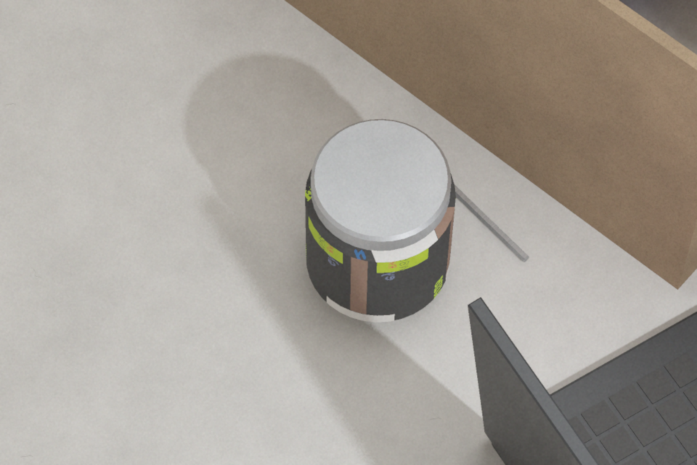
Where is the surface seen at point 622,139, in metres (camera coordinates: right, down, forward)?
(0.151, -0.051, 1.380)

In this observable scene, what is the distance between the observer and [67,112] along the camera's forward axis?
1.516 metres

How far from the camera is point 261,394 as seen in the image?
4.688 ft

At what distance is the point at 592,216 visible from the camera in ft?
4.825

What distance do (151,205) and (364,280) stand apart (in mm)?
158

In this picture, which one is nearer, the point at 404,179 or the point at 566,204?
the point at 404,179

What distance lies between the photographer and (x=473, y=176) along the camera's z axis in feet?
4.910

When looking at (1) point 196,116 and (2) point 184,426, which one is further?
(1) point 196,116

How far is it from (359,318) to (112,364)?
144 mm

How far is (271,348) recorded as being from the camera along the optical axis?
4.733 ft

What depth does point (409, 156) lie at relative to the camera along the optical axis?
1.386m

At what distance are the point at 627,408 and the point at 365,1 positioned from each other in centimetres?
28.5

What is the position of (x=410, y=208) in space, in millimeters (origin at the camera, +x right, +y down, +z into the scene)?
(34, -13, 1371)

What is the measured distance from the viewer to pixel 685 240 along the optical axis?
4.632 feet

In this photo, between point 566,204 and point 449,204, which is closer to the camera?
point 449,204

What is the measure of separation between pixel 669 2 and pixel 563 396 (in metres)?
0.267

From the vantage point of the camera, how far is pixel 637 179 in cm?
140.1
